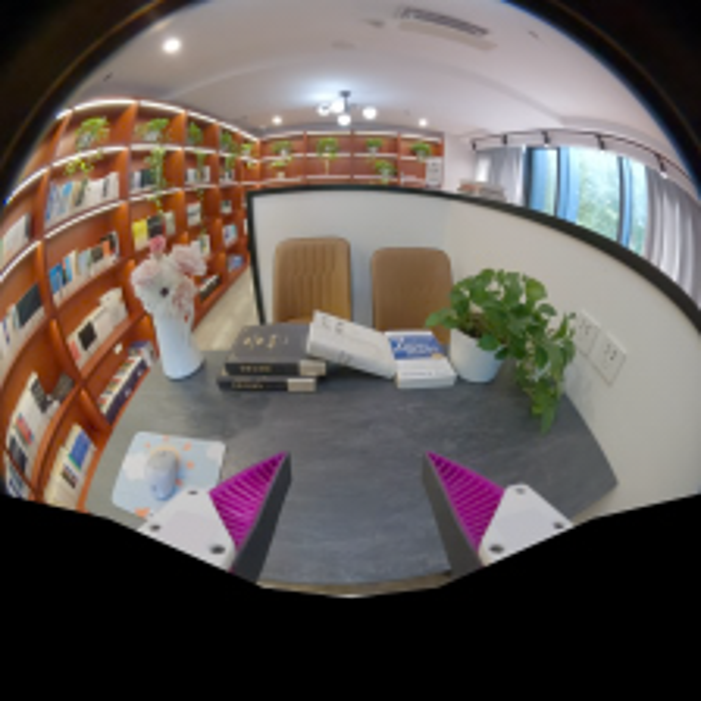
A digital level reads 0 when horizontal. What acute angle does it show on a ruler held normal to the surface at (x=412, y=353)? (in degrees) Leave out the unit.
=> 89
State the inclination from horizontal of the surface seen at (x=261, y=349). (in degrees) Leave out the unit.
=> 1
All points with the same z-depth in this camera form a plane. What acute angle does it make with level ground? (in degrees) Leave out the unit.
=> 56
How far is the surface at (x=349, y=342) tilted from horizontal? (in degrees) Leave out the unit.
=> 23
